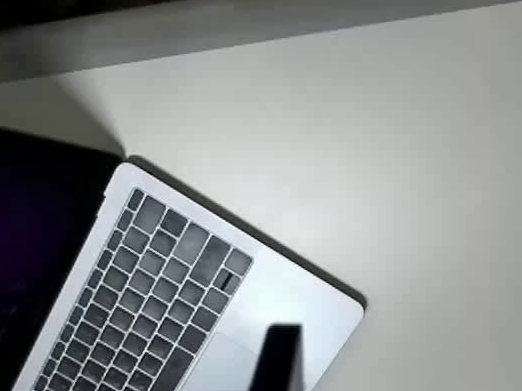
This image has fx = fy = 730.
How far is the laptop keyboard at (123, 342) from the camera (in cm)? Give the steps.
Actual size ≈ 10.4 cm
Edges: (69, 315), (184, 374)
Size in the image = √((184 - 69)² + (374 - 315)²) = 129 px
Depth = focal length × actual size / size in the image = 730 × 10.4 / 129 = 58.9 cm
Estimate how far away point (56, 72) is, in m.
0.539
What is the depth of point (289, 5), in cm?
50.8
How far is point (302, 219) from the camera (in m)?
0.558
